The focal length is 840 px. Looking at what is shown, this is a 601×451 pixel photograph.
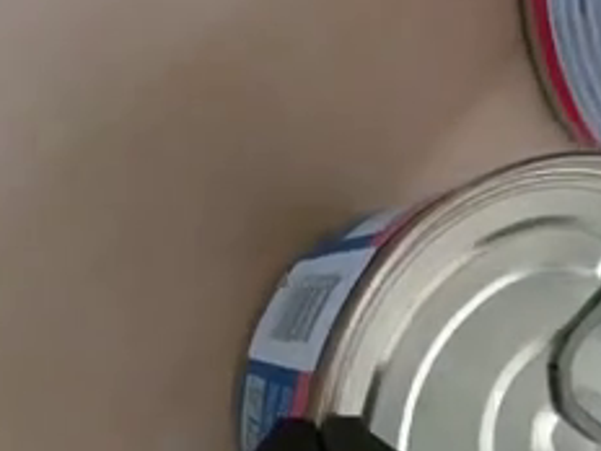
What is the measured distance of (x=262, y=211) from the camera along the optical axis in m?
0.15

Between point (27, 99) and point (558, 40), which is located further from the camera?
point (558, 40)

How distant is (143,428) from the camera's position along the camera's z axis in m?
0.13

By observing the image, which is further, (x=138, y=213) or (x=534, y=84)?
(x=534, y=84)

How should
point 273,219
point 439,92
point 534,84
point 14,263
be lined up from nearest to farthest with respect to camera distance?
point 14,263 → point 273,219 → point 439,92 → point 534,84

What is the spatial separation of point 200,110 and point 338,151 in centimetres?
3.0

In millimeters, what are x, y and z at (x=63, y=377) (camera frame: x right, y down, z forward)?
(-35, 23, 121)

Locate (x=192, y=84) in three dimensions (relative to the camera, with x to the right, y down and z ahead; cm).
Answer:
(-1.8, -2.3, 13.7)

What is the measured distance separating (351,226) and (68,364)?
6.1 centimetres

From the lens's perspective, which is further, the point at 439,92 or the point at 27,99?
the point at 439,92

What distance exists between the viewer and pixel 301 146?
0.15 meters

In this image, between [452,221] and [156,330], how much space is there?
1.90 inches

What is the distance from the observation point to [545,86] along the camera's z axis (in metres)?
0.20

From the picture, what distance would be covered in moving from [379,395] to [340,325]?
0.039 feet

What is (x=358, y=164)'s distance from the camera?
6.31 inches

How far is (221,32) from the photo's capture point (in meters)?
0.14

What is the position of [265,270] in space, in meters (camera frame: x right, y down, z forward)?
(-0.006, 0.008, 0.146)

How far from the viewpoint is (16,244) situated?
0.12 meters

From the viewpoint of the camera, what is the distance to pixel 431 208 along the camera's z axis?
0.387ft

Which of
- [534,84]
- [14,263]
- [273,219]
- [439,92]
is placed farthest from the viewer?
[534,84]

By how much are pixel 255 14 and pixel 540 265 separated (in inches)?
2.45

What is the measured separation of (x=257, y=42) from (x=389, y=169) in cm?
3.7

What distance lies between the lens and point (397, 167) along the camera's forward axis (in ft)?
0.55
